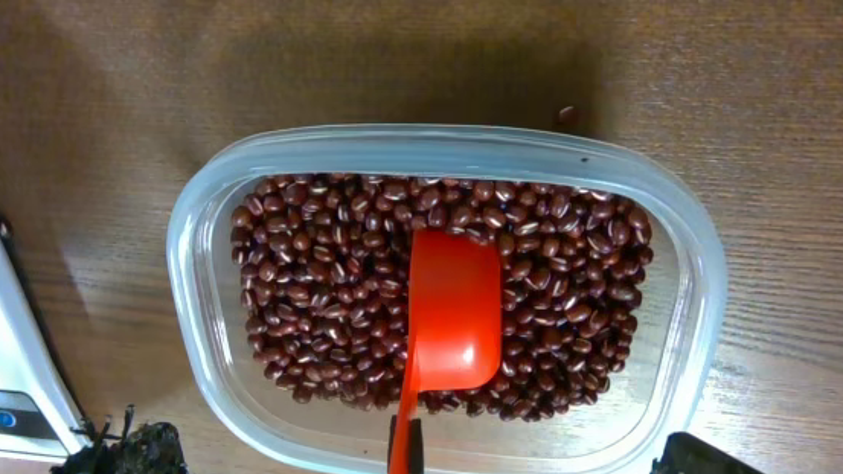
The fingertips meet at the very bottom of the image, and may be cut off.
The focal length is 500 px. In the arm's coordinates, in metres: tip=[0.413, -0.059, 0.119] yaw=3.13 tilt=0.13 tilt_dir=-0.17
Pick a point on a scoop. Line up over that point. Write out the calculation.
Scoop: at (455, 265)
Going straight down, the gripper lands at: (453, 309)
Error right in the image ≈ 0.000 m
Error up in the image ≈ 0.010 m
Image right, in the arm's axes = (cos(yaw), sin(yaw)) = (cos(3.13), sin(3.13)) = (-1.000, 0.012)
Image up, in the arm's axes = (-sin(yaw), cos(yaw)) = (-0.012, -1.000)
Move = error right * image right + error up * image up = 0.000 * (-1.000, 0.012) + 0.010 * (-0.012, -1.000) = (0.000, -0.010) m
Goal = tip + move = (0.413, -0.059) + (0.000, -0.010) = (0.413, -0.069) m
Distance to move = sqrt(0.000^2 + (-0.010)^2) = 0.010 m
Lined up to begin with (within 0.02 m)? 0.010 < 0.02, so yes
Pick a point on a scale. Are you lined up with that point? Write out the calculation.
Scale: at (11, 416)
Going straight down, the gripper lands at: (453, 309)
Error right in the image ≈ -0.252 m
Error up in the image ≈ -0.117 m
Image right, in the arm's axes = (cos(yaw), sin(yaw)) = (cos(3.13), sin(3.13)) = (-1.000, 0.012)
Image up, in the arm's axes = (-sin(yaw), cos(yaw)) = (-0.012, -1.000)
Move = error right * image right + error up * image up = -0.252 * (-1.000, 0.012) + (-0.117) * (-0.012, -1.000) = (0.253, 0.114) m
Goal = tip + move = (0.413, -0.059) + (0.253, 0.114) = (0.666, 0.055) m
Distance to move = sqrt(0.253^2 + 0.114^2) = 0.277 m
Lined up (within 0.02 m)? 0.277 >= 0.02, so no
